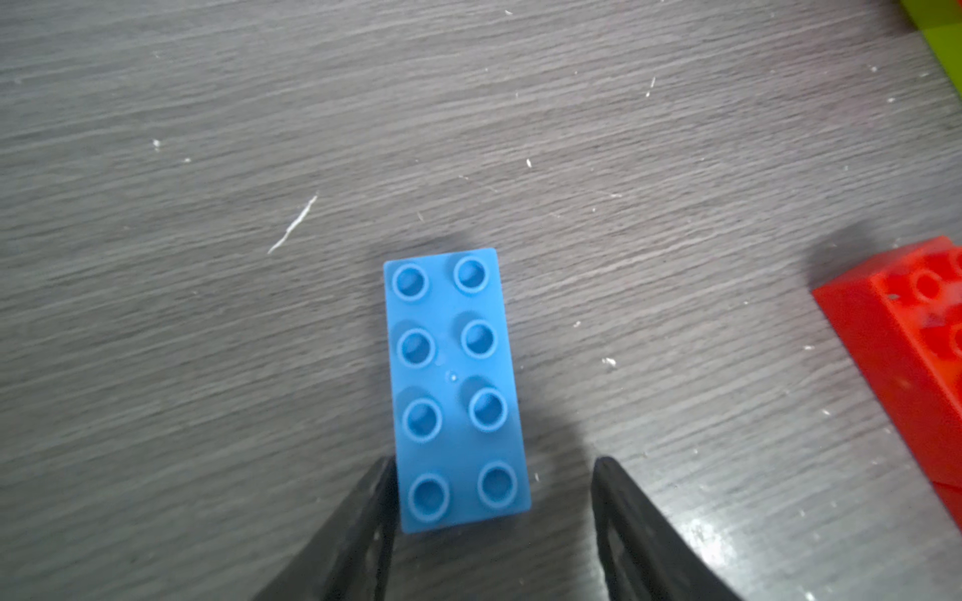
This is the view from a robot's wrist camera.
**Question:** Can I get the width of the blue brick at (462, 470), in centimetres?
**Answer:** around 3.0 centimetres

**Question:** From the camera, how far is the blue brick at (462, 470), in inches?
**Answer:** around 3.1 inches

